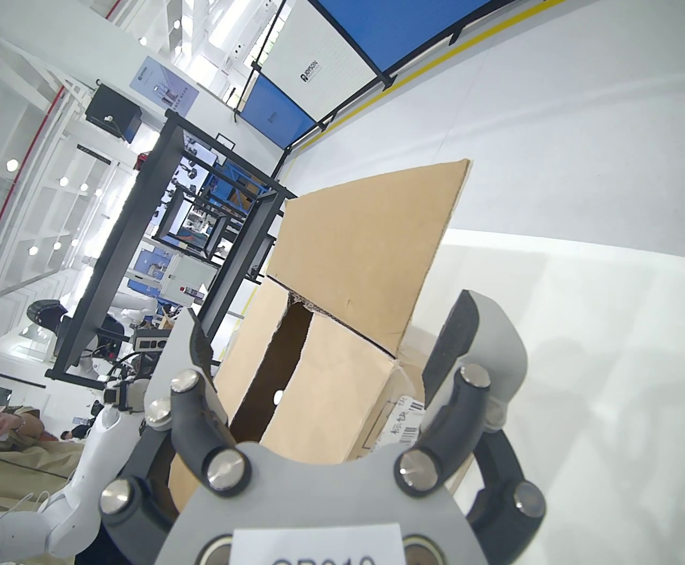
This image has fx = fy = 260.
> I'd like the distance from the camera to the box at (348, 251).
22.1 cm
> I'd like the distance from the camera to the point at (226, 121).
366.0 cm
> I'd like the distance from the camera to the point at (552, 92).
103.9 cm
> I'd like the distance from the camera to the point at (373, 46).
211.7 cm
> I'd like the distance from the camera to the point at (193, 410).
7.1 cm
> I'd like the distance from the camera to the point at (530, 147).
103.8 cm
